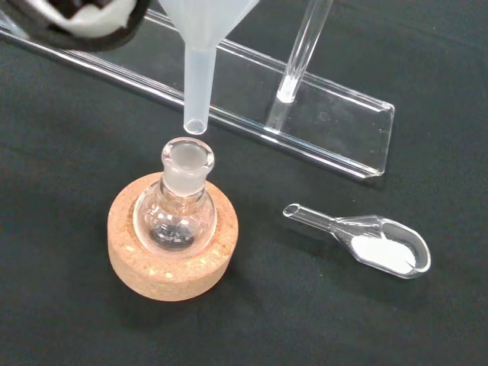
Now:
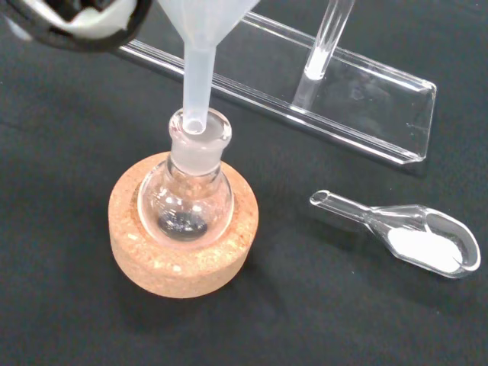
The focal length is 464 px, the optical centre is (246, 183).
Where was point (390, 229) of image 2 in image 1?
[353, 237]
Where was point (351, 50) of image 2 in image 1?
[318, 75]
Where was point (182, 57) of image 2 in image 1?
[166, 83]
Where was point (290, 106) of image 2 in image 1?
[264, 127]
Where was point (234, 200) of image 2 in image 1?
[217, 215]
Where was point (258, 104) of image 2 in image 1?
[235, 125]
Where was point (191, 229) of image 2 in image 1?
[180, 240]
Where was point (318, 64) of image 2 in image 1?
[289, 88]
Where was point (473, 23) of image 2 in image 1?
[429, 47]
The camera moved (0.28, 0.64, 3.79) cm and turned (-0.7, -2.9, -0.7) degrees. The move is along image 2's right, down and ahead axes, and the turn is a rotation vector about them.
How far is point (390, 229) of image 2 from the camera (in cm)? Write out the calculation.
In image 1: (353, 237)
Lens distortion: small
Without the rotation = (353, 237) rotated by (0.7, 2.9, 0.7) degrees = (377, 233)
Disparity in x = 377 - 390 = -13 px
Pixels from centre = 377 - 246 = 131 px
Depth = (focal length * move right - pixels from centre * move ahead) / disparity = (464 * 0.28 - 131 * 3.79) / (-13) = (129.92 - 496.49) / (-13) = -366.57 / (-13) = 28.2 cm
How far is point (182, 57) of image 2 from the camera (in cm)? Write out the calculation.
In image 1: (166, 83)
Lens distortion: small
Without the rotation = (166, 83) rotated by (0.7, 2.9, 0.7) degrees = (191, 77)
Disparity in y = 77 - 57 = 20 px
Pixels from centre = 77 - 183 = -106 px
Depth = (focal length * move down - pixels from centre * move ahead) / disparity = (464 * 0.64 - (-106) * 3.79) / 20 = (296.96 - (-401.74)) / 20 = 698.7 / 20 = 34.9 cm
